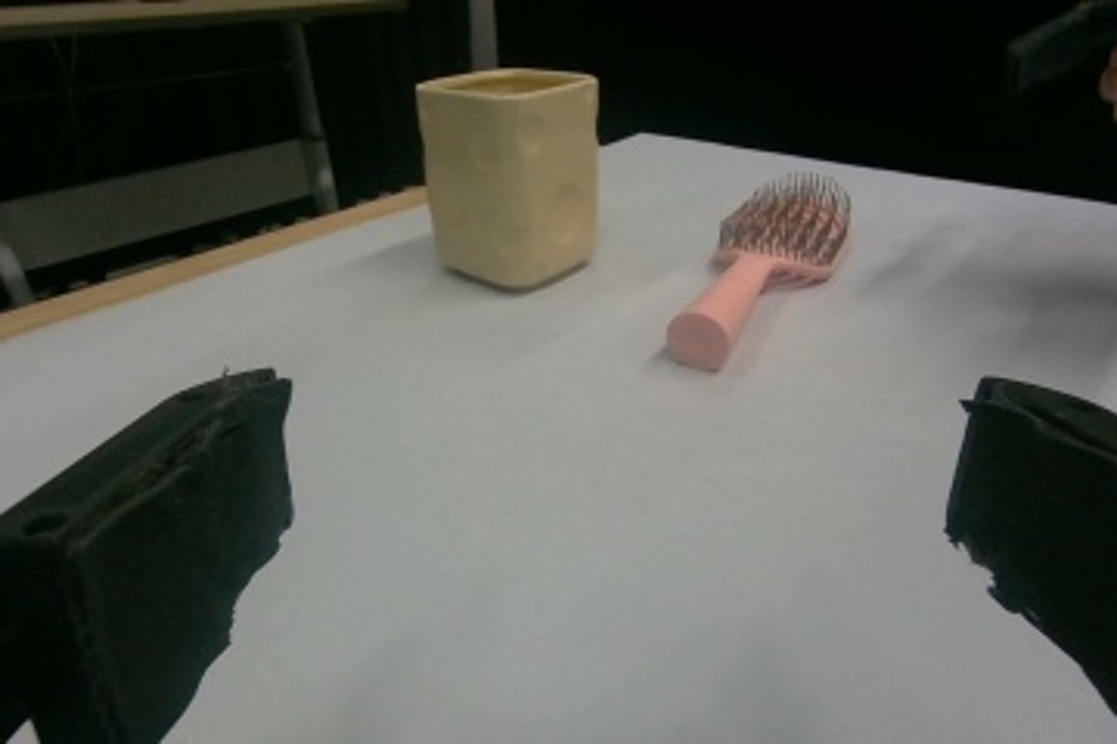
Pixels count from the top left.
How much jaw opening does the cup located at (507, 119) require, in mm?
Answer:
approximately 99 mm
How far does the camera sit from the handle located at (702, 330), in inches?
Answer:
approximately 12 in
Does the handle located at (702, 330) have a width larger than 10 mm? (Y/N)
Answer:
Y
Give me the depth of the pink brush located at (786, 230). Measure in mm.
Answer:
approximately 399 mm
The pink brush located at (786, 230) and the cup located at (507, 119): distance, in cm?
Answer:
approximately 18 cm
